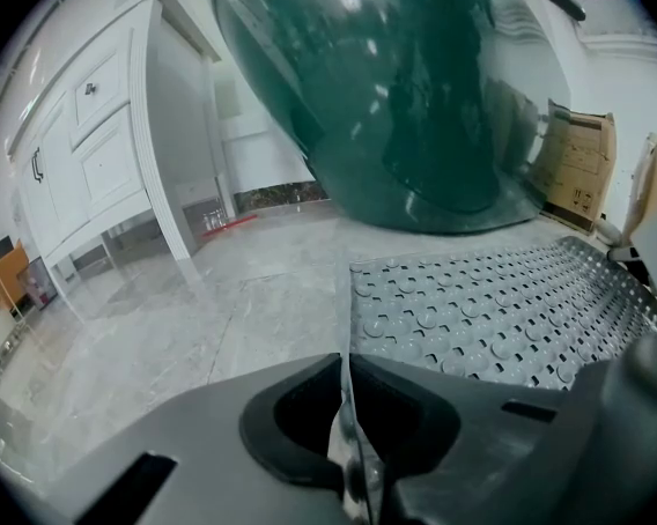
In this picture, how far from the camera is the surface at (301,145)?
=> 0.336 m.
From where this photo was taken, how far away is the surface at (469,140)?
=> 0.192 m.
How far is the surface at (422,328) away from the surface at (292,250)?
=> 0.278 m.
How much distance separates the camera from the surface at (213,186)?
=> 0.711 m.
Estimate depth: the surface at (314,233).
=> 0.429 m.
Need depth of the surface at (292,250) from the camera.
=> 0.354 m.
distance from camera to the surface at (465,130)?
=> 0.183 m.
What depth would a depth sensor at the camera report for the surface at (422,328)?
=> 0.151 m.
